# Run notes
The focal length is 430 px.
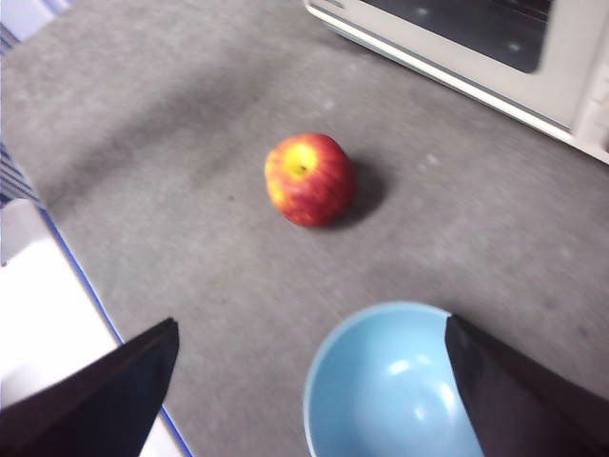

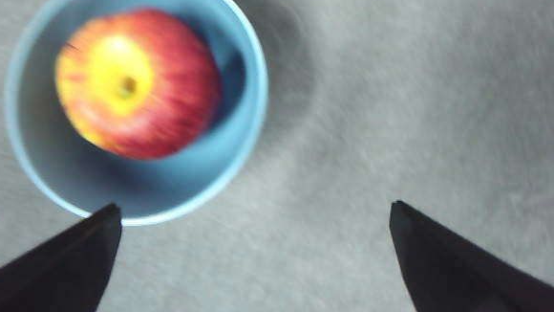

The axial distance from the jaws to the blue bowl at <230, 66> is 13 centimeters.
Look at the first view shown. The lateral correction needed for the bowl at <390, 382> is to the right.
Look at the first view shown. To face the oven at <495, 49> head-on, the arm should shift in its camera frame up.
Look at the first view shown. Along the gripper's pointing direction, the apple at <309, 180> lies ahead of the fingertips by 21 centimeters.
